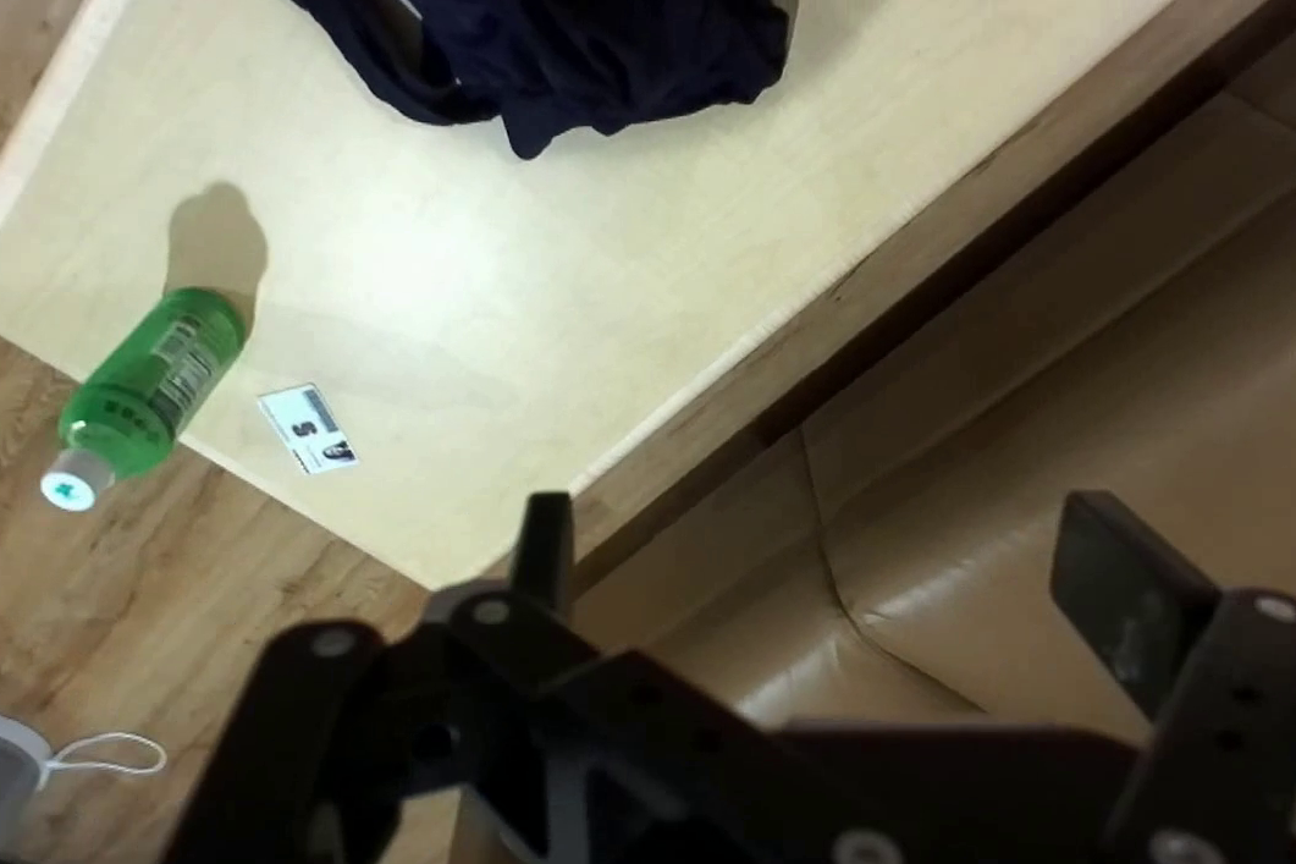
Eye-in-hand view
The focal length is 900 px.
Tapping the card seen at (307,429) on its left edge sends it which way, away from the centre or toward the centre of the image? toward the centre
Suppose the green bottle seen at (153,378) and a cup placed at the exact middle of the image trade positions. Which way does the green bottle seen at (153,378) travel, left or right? right
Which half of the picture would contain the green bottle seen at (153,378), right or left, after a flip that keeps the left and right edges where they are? left
